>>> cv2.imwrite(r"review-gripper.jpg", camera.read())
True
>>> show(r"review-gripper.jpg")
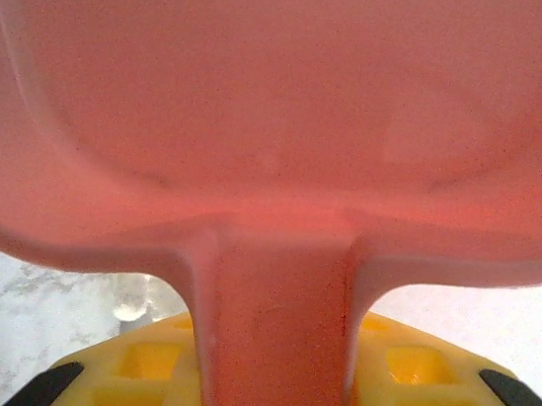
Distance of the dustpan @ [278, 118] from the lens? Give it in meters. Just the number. 0.082
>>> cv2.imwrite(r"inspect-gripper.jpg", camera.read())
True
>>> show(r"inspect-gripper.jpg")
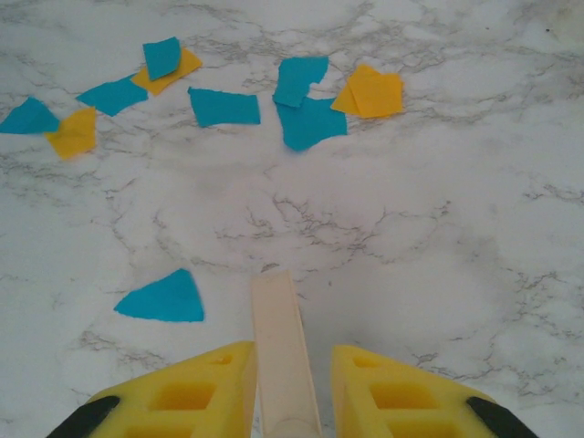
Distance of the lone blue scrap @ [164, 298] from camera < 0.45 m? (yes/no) Yes
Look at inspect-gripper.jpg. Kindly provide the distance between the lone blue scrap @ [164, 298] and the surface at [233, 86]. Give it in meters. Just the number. 0.215
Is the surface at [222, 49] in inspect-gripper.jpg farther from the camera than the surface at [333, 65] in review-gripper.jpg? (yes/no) Yes
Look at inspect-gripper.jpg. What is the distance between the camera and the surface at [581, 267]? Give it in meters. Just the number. 0.272
